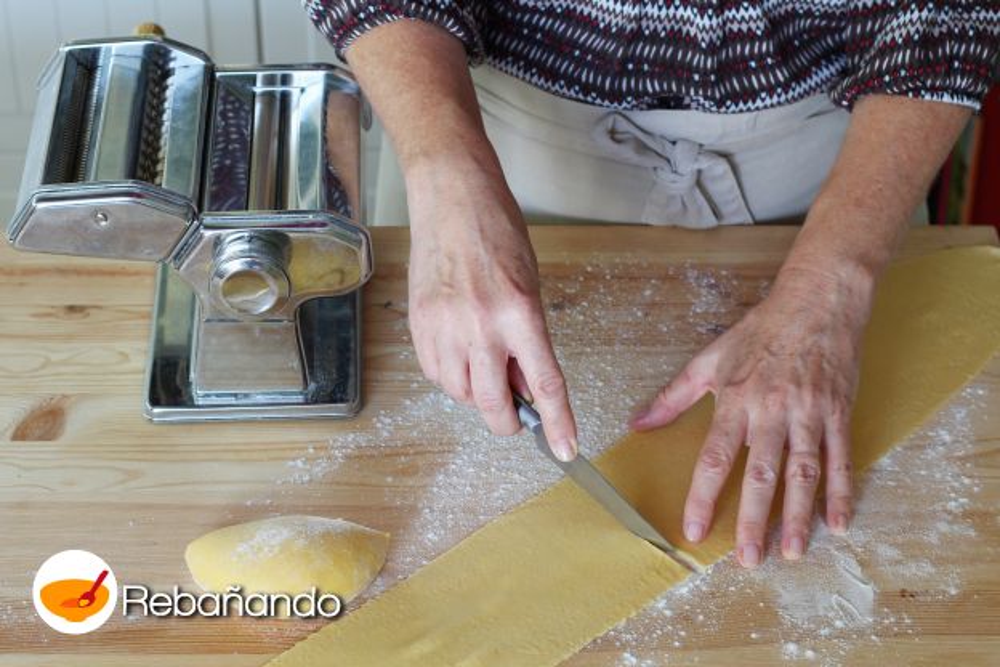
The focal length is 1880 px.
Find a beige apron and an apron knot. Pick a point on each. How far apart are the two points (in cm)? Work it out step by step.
Beige apron: pixel (648, 161), depth ≈ 132.0 cm
Apron knot: pixel (677, 177), depth ≈ 132.1 cm
Difference across the image ≈ 2.3 cm
Depth difference = 132.1 - 132.0 = 0.1 cm
Distance = √(difference across the image² + depth difference²) = √(2.3² + 0.1²) = 2.3 cm
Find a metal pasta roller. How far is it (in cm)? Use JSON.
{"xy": [213, 217], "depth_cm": 105.2}
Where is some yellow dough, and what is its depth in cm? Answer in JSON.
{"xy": [289, 557], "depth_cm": 104.4}
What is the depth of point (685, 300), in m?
1.233
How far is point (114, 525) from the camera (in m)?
1.072
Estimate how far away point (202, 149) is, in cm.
108.5
